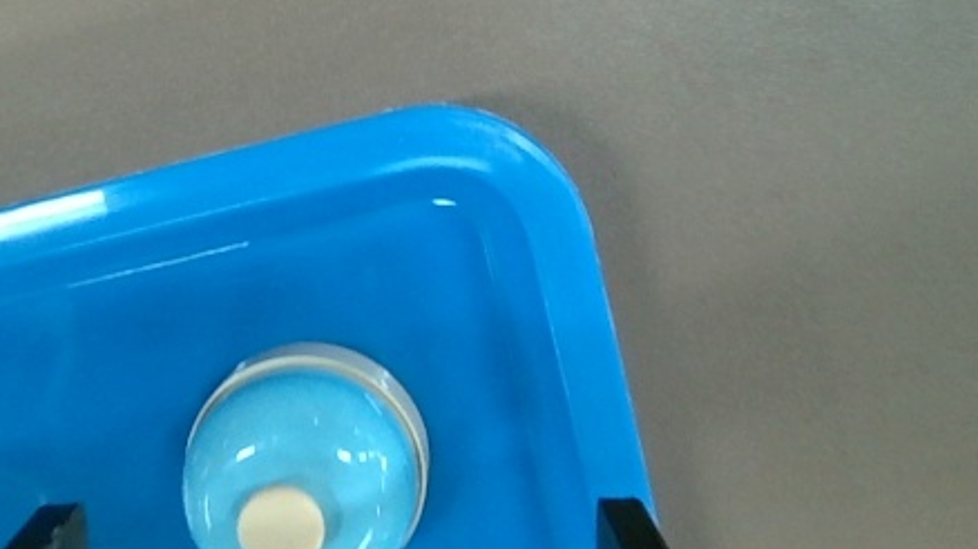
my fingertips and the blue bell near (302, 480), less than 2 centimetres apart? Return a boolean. False
